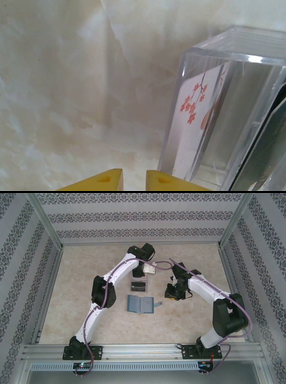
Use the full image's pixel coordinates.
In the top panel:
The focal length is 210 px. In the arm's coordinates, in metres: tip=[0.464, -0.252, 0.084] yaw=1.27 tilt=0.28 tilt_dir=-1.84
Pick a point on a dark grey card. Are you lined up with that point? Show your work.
Dark grey card: pixel (271, 139)
Spot straight below the gripper: (159, 113)
Error right in the picture ≈ 0.060 m
Error up in the picture ≈ 0.015 m (as if seen from straight overhead; perspective puts the point's pixel below the landing spot)
Picture right, in the arm's axes = (cos(yaw), sin(yaw)) = (cos(1.27), sin(1.27)) = (0.296, 0.955)
Picture up, in the arm's axes = (-sin(yaw), cos(yaw)) = (-0.955, 0.296)
Move = error right × picture right + error up × picture up = 0.060 × (0.296, 0.955) + 0.015 × (-0.955, 0.296) = (0.003, 0.062) m
New position = tip + move = (0.464, -0.252) + (0.003, 0.062) = (0.467, -0.190) m
Length of the move = √(0.003² + 0.062²) = 0.062 m
Lined up (within 0.02 m)? 0.062 ≥ 0.02, so no
